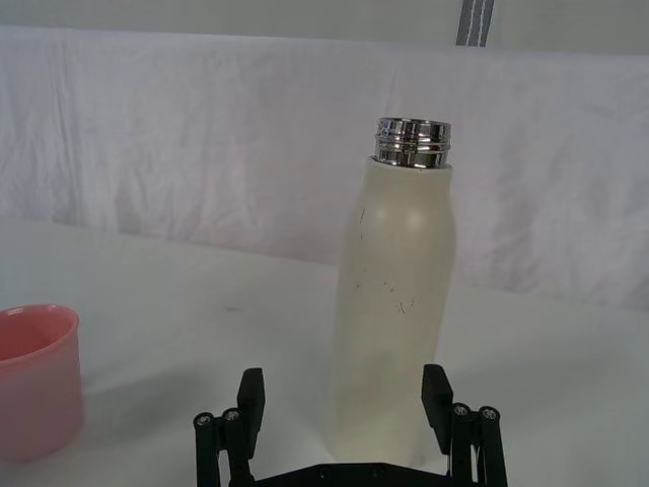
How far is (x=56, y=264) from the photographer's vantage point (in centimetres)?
53.6

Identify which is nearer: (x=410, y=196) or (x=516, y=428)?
(x=410, y=196)

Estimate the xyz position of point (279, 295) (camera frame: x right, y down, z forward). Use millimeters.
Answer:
(-61, 57, 492)

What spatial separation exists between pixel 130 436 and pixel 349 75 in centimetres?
49.0

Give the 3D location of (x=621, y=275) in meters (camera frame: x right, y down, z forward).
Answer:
(0.414, 0.036, 0.561)

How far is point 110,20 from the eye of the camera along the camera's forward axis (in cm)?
84.7

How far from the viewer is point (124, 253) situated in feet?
1.921

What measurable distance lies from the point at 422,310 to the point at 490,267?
43.5 centimetres

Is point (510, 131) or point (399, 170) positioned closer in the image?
point (399, 170)

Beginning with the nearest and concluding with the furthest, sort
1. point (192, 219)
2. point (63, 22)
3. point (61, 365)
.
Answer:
1. point (61, 365)
2. point (192, 219)
3. point (63, 22)

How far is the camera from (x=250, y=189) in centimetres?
63.9

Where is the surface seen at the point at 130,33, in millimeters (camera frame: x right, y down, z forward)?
(-304, -330, 604)

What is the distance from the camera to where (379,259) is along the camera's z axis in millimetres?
197

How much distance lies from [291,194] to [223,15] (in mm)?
445

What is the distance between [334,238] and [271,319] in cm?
22.5

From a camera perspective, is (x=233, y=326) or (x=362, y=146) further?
(x=362, y=146)

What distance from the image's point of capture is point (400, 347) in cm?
21.5

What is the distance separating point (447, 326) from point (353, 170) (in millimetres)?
265

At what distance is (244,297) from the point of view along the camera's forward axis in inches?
18.96

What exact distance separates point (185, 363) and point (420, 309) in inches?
9.72

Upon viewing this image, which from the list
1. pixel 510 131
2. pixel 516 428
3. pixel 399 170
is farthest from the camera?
pixel 510 131

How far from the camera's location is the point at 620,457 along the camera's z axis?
0.956 ft

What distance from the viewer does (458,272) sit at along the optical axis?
61.2 cm
